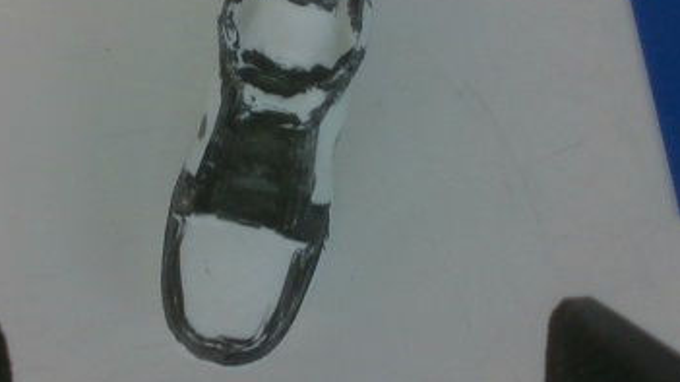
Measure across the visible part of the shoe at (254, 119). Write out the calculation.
Real span: about 4.1 cm
Edges: (208, 108), (334, 139)
Span in the image = sqrt((334 - 208)^2 + (139 - 108)^2) = 130 px
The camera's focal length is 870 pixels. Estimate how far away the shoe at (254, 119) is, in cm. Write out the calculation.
Depth = focal length * real span / span in the image = 870 * 4.1 / 130 = 27.4 cm
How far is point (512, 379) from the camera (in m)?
0.302
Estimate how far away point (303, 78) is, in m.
0.263
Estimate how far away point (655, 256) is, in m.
0.311
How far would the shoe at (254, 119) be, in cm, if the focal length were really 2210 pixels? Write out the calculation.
Depth = focal length * real span / span in the image = 2210 * 4.1 / 130 = 69.7 cm
